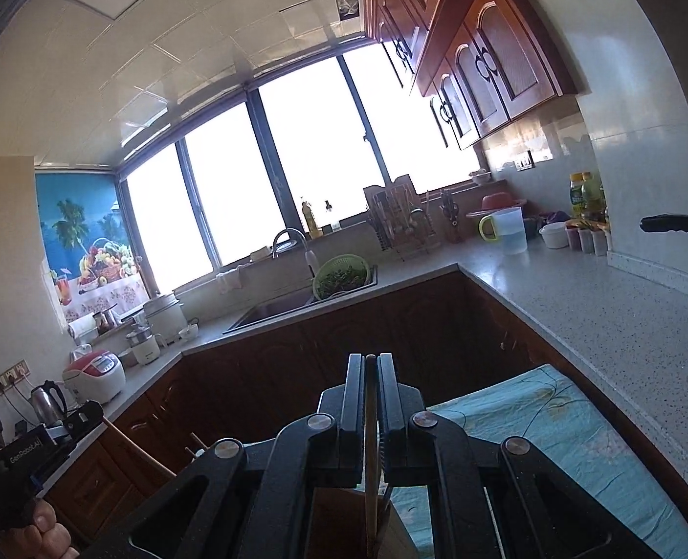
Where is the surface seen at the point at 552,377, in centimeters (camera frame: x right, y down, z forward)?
(33.9, 16.2, 38.7)

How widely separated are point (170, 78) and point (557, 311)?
79.03 inches

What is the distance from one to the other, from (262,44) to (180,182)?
1073 mm

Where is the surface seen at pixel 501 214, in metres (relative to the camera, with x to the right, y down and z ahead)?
(0.522, -0.219, 0.891)

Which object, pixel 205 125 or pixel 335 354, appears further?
pixel 205 125

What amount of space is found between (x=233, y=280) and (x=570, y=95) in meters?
1.803

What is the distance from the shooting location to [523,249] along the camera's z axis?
905 mm

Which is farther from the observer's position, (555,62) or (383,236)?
(383,236)

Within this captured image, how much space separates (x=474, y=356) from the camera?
1.147 m

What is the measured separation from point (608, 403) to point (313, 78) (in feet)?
6.680

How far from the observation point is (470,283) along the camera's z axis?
0.990 metres

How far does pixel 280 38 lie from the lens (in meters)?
1.264

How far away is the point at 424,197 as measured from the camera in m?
1.652

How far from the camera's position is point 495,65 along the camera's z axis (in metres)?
0.648

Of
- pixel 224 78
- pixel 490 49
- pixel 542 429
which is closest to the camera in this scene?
pixel 542 429

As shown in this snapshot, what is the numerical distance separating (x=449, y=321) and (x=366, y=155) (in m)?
1.076

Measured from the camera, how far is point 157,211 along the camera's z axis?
6.120 feet

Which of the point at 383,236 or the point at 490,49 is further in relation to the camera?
the point at 383,236

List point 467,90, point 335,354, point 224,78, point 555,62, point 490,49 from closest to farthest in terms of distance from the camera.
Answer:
point 555,62, point 490,49, point 467,90, point 335,354, point 224,78

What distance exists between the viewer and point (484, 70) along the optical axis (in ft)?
2.350

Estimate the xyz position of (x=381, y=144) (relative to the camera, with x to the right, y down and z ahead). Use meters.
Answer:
(0.211, -0.795, 1.637)

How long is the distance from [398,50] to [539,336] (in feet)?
4.477

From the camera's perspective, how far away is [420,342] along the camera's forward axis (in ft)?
3.835
